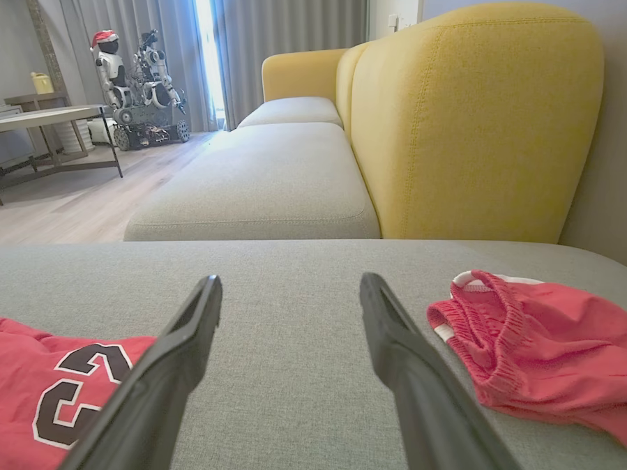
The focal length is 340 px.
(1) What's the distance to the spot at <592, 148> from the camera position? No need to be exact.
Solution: roughly 2 ft
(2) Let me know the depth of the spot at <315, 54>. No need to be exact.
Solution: roughly 9 ft
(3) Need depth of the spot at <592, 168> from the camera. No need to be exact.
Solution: roughly 2 ft
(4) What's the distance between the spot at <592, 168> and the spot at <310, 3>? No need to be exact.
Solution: roughly 11 ft
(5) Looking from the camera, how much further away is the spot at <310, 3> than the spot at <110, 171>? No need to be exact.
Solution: roughly 3 ft
